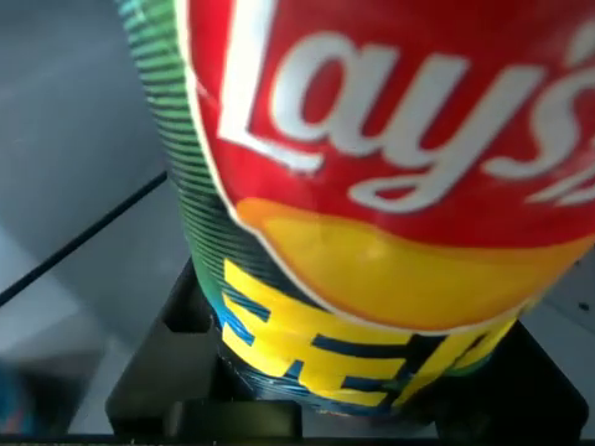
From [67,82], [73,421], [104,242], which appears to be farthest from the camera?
[67,82]

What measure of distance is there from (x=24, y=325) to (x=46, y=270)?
0.032 meters

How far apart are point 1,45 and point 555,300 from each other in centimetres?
42.9

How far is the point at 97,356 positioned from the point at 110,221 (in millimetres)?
81

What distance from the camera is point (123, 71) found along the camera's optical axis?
314 millimetres

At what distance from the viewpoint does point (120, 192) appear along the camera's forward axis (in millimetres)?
250

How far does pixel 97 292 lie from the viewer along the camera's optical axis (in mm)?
213

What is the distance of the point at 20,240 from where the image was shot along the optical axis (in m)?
0.222

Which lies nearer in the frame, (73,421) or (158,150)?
(73,421)

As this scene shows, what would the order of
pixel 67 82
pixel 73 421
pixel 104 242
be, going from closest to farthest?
pixel 73 421 → pixel 104 242 → pixel 67 82

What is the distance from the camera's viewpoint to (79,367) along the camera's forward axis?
0.191 m

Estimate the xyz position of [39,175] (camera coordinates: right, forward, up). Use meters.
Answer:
(-0.161, 0.248, 0.030)

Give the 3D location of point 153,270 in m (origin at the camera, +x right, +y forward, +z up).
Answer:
(-0.080, 0.224, -0.026)

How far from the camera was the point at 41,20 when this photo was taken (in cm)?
33.5

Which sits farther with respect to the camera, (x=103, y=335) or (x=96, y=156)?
(x=96, y=156)

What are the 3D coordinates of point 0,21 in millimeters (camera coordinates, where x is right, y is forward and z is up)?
(-243, 327, 165)

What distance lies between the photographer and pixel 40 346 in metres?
0.194

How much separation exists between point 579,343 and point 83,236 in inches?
11.65

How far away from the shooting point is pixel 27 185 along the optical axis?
24.3cm

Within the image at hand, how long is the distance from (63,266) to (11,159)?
0.090m

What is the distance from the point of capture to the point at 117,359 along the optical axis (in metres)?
0.196

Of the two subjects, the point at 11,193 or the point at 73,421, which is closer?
the point at 73,421

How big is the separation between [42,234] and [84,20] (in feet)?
0.710
